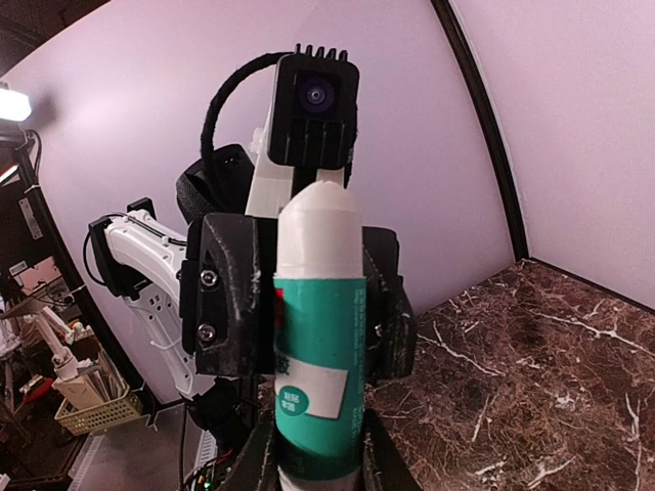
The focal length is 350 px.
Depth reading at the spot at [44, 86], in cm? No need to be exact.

56

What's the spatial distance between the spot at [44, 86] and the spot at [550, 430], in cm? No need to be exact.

111

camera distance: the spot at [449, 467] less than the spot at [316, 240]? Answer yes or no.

no

